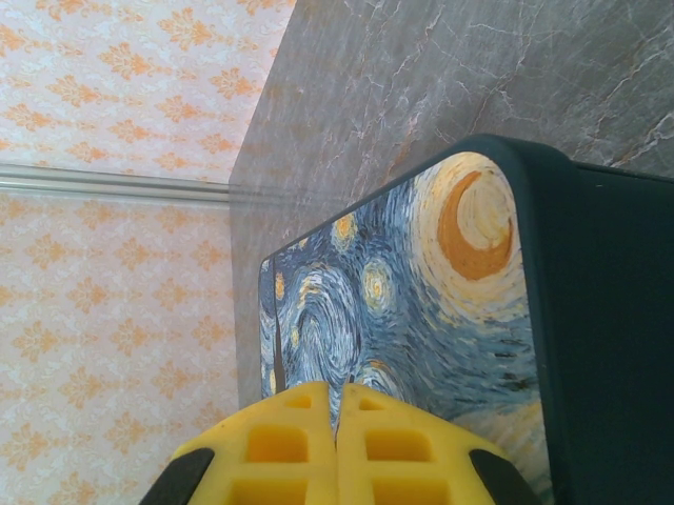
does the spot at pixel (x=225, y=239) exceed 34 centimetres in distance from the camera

yes

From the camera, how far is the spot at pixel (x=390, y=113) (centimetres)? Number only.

24.6

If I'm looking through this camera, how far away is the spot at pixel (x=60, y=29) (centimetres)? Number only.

43.5

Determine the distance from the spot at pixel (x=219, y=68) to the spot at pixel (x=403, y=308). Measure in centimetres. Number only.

50.3

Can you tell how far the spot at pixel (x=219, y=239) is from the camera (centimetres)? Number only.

77.2

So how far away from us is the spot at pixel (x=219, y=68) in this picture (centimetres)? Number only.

50.9

